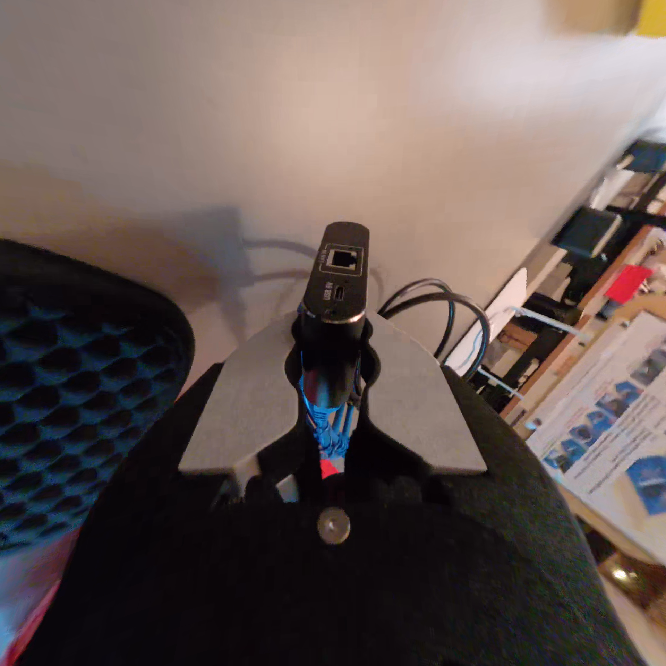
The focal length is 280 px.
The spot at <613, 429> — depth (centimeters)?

Around 41.1 cm.

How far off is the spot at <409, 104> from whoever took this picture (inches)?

7.2 in or so.

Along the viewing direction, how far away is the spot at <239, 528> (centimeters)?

Roughly 4.9 cm from the viewpoint.

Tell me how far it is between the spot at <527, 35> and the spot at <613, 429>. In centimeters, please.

Just about 49.5 cm.

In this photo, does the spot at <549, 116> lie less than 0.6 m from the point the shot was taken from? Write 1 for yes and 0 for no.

1

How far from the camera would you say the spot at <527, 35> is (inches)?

8.3 in, roughly.

